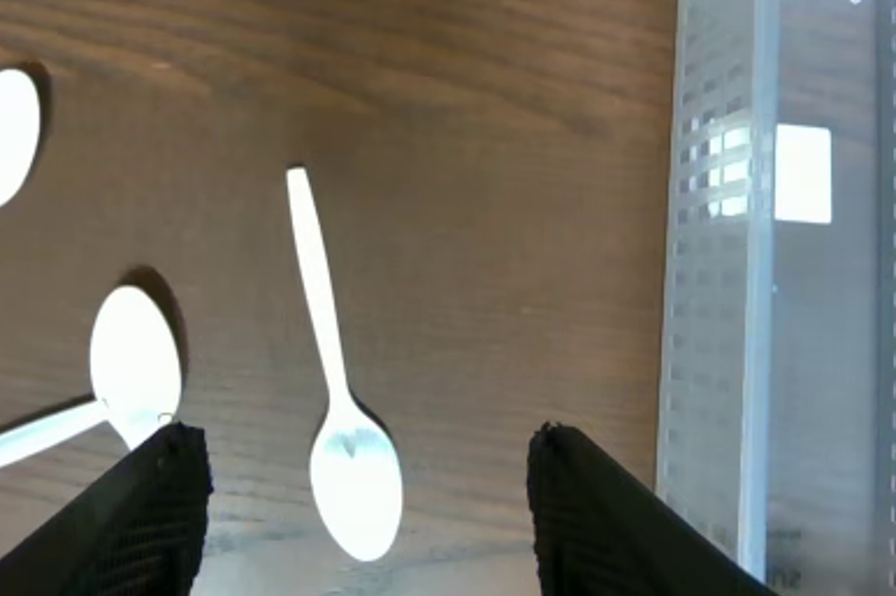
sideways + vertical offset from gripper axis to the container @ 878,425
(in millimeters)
You'd move 237 mm to the right and 171 mm down.
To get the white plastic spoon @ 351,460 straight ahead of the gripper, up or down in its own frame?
Go down.
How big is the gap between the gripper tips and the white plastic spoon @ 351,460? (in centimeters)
Distance is 23.7 cm.
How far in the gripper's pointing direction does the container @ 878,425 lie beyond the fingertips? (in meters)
Around 0.191 m to go.
